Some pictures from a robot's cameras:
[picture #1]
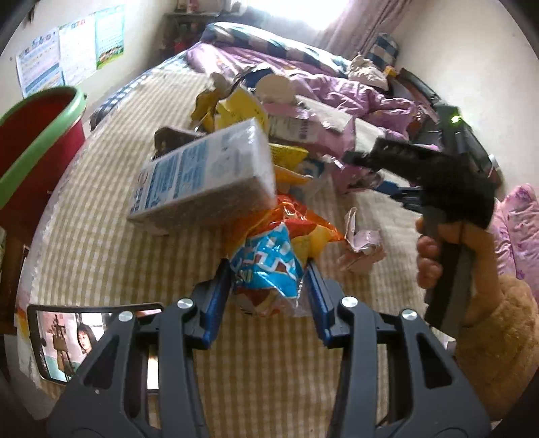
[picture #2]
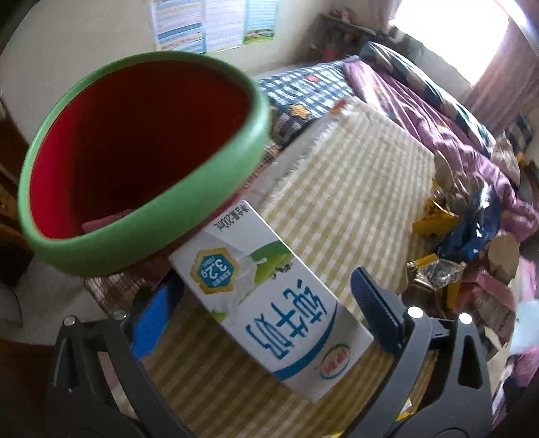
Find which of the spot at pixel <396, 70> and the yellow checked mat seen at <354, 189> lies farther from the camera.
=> The spot at pixel <396, 70> lies farther out.
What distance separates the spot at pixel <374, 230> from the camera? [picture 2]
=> About 15.8 cm from the camera.
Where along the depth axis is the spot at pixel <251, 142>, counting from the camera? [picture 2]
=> Roughly 10.9 cm from the viewpoint.
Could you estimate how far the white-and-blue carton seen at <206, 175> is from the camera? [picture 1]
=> Around 11.3 cm.
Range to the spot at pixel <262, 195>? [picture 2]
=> Close to 15.7 cm.
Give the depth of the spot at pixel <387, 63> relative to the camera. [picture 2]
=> 101.7 cm from the camera.
